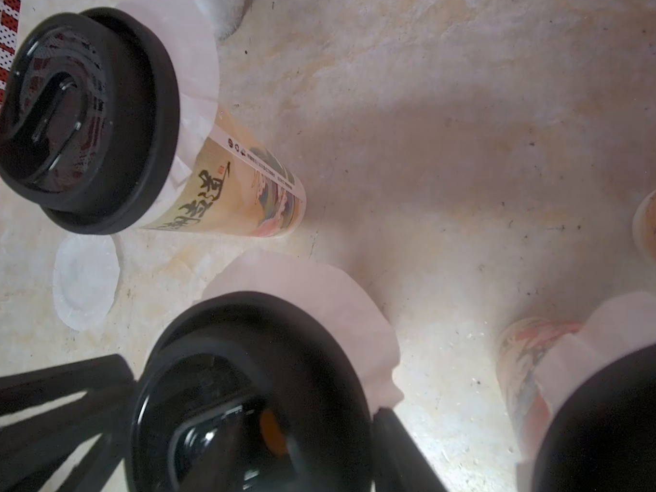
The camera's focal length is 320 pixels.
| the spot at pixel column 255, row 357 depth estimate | 3.4 inches |
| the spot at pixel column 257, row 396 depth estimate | 3.5 inches |
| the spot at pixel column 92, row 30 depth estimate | 4.5 inches |
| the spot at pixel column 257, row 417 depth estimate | 3.6 inches |
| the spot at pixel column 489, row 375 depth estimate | 9.4 inches |
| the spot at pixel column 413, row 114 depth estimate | 10.6 inches |
